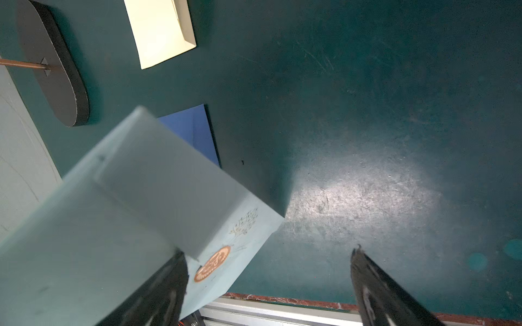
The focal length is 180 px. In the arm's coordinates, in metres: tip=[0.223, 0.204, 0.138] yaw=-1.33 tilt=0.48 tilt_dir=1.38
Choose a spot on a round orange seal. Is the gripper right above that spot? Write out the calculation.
Round orange seal: pixel (213, 264)
Spot straight below the gripper: (315, 178)
Gap right in the image ≈ -0.049 m
Gap up in the image ≈ -0.031 m
Image right, in the arm's axes = (cos(yaw), sin(yaw)) = (cos(-1.33), sin(-1.33)) = (0.238, -0.971)
Image up, in the arm's axes = (-sin(yaw), cos(yaw)) = (0.971, 0.238)
Move = gap right × image right + gap up × image up = -0.049 × (0.238, -0.971) + (-0.031) × (0.971, 0.238) = (-0.042, 0.040) m
New position = tip + move = (0.223, 0.204) + (-0.042, 0.040) = (0.181, 0.244) m
Length of the move = √((-0.042)² + 0.040²) = 0.058 m
Lined up (within 0.02 m)? 0.058 ≥ 0.02, so no
